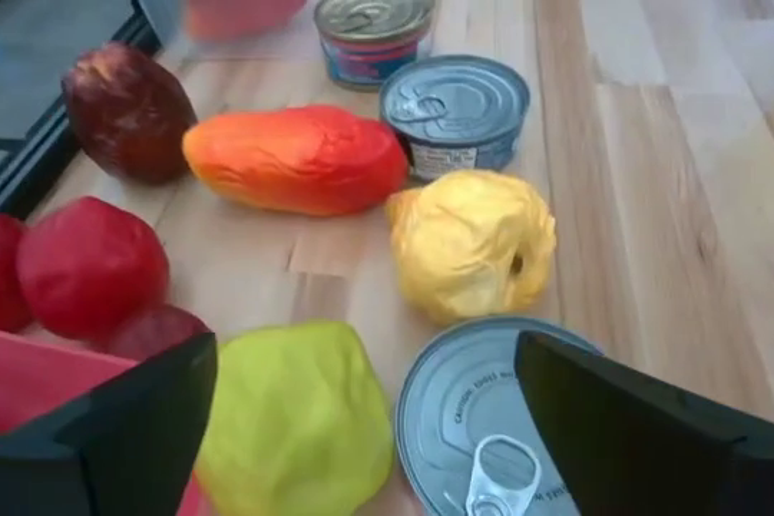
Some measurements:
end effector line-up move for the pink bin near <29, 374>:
Left 13.6 cm, then down 5.3 cm.
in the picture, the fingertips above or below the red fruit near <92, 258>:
Below.
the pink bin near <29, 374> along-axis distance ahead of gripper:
6.6 cm.
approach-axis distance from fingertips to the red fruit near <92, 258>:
9.5 cm.
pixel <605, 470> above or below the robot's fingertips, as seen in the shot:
Below.
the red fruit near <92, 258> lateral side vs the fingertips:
Left.
